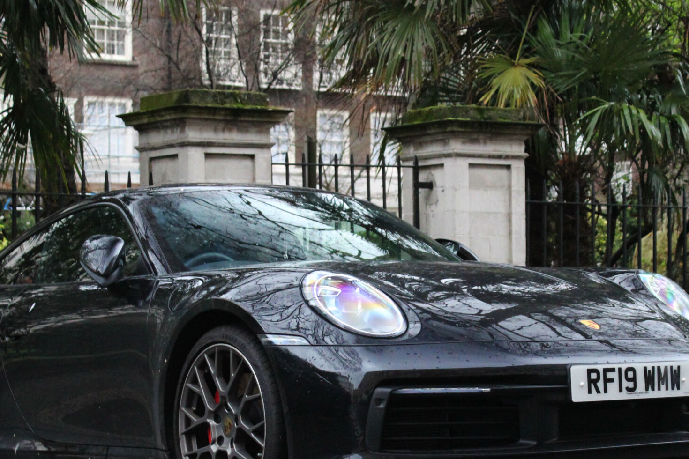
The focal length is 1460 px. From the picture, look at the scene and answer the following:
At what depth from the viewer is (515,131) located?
11.5 meters

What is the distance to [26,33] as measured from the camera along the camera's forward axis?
479 inches

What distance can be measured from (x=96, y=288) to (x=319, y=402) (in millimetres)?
1531

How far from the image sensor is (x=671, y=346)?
215 inches

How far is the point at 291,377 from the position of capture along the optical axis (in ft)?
16.8

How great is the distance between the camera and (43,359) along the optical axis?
6.34m

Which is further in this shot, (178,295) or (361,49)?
(361,49)

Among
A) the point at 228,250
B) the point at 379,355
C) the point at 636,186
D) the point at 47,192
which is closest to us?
the point at 379,355

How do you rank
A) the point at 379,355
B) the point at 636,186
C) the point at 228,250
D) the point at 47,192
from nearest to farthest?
1. the point at 379,355
2. the point at 228,250
3. the point at 47,192
4. the point at 636,186

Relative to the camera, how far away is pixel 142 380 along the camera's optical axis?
5.79m

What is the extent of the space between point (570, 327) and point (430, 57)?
7.78m

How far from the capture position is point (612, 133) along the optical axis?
12604 mm

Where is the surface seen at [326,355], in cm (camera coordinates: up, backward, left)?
(-44, -509, 6)

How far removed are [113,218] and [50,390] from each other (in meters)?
0.81

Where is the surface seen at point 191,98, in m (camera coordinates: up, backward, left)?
(0.95, -10.64, 1.10)

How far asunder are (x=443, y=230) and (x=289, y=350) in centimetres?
639

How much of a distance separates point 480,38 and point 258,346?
919 centimetres

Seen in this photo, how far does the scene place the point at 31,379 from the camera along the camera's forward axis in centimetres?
641

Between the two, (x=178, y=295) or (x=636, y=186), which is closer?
(x=178, y=295)

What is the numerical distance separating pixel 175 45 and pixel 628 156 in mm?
25683

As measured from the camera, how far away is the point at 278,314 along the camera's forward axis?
5.26m

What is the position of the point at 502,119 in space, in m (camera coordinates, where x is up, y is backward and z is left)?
(0.86, -11.41, -1.23)
